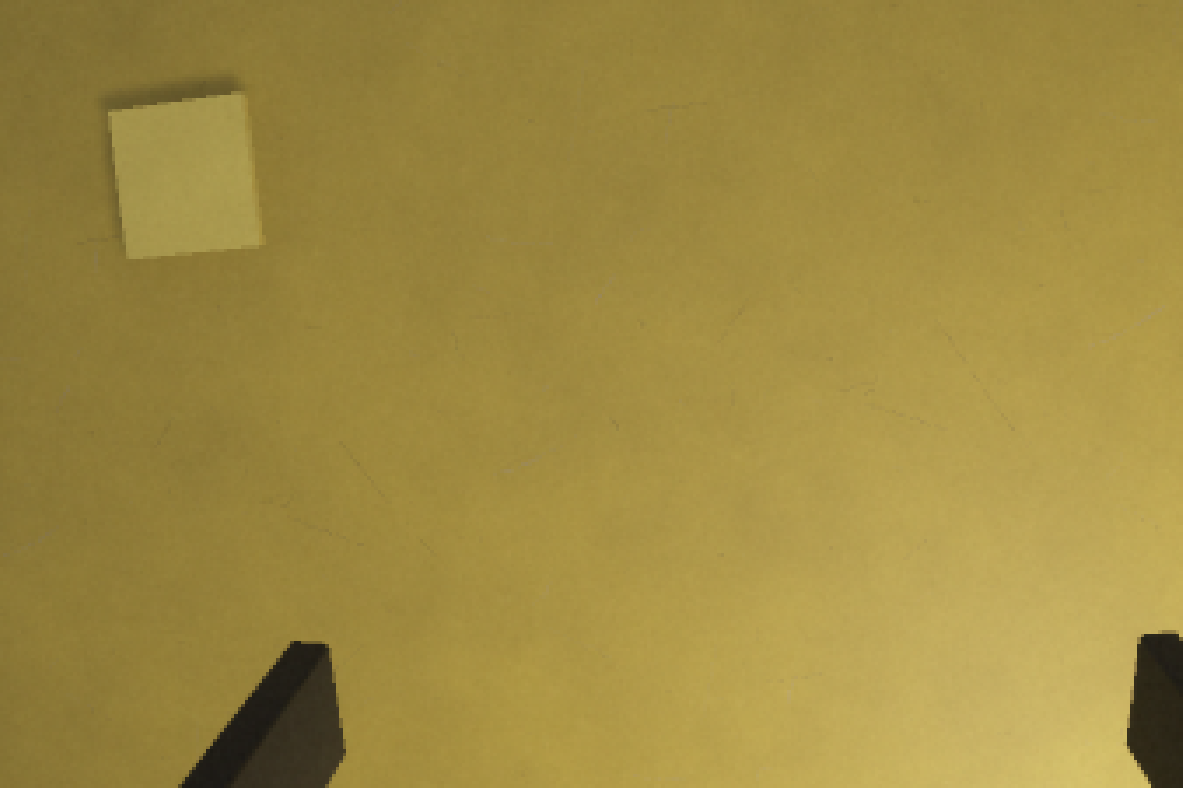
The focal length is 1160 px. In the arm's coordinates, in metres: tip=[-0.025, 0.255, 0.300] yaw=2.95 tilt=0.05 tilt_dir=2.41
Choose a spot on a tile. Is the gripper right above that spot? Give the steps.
Tile: pixel (187, 176)
Spot straight below the gripper: (692, 282)
Gap right in the picture ≈ -0.169 m
Gap up in the picture ≈ 0.038 m
Picture right, in the arm's axes = (cos(yaw), sin(yaw)) = (cos(2.95), sin(2.95)) = (-0.982, 0.190)
Picture up, in the arm's axes = (-sin(yaw), cos(yaw)) = (-0.190, -0.982)
Move = gap right × picture right + gap up × picture up = -0.169 × (-0.982, 0.190) + 0.038 × (-0.190, -0.982) = (0.159, -0.069) m
Target = tip + move = (-0.025, 0.255) + (0.159, -0.069) = (0.134, 0.186) m
Distance to move = √(0.159² + (-0.069)²) = 0.173 m
Lined up (within 0.02 m)? 0.173 ≥ 0.02, so no
